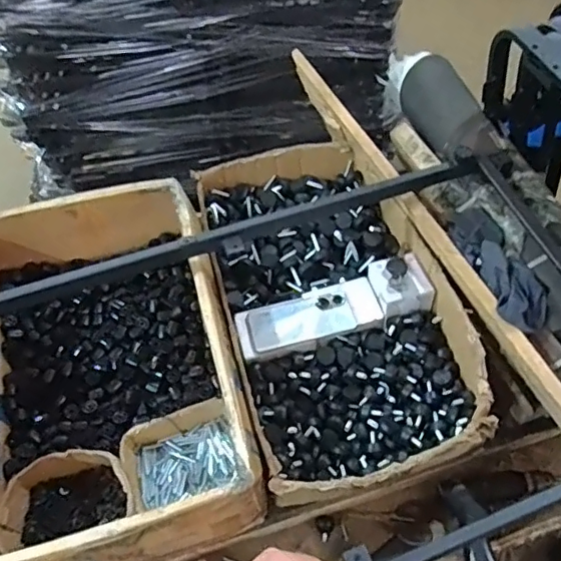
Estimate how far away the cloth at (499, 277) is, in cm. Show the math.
Edges: (453, 213), (541, 328)
True span: about 21.2 cm
Span in the image = sqrt((541 - 453)^2 + (328 - 213)^2) = 145 px
Focal length: about 570 px
Distance from the camera = focal length * true span / span in the image = 570 * 21.2 / 145 = 83.3 cm
